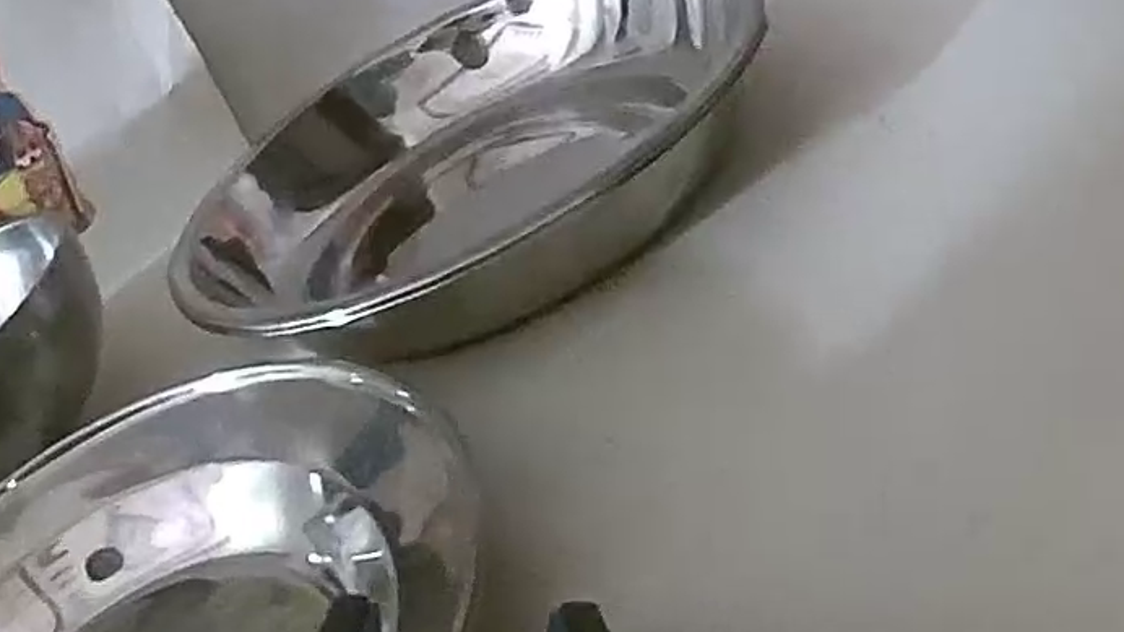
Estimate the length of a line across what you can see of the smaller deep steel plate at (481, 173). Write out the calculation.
Physical size ≈ 14.7 cm
Edges: (188, 319), (767, 29)
Size in pixels = √((767 - 188)² + (319 - 29)²) = 648 px
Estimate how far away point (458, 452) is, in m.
0.194
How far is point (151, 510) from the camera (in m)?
0.222
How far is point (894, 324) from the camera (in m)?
0.204
